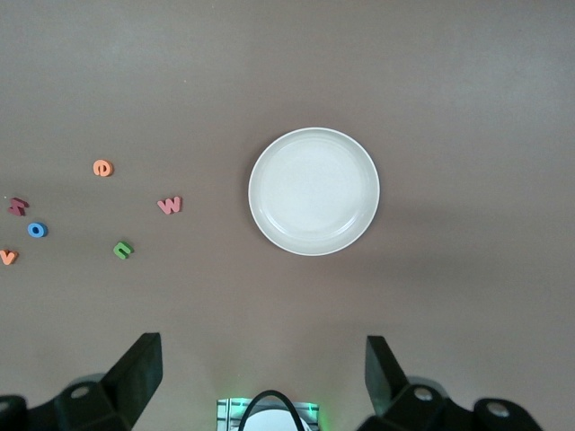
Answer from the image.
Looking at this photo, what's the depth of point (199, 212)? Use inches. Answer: Around 22 inches.
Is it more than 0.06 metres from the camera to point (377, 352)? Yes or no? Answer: yes
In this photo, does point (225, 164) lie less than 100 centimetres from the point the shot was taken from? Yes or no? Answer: yes
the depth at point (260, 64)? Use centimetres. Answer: 49 centimetres from the camera.
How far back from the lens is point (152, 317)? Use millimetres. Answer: Around 609 millimetres.
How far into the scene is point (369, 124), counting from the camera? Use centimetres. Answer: 52 centimetres or so.
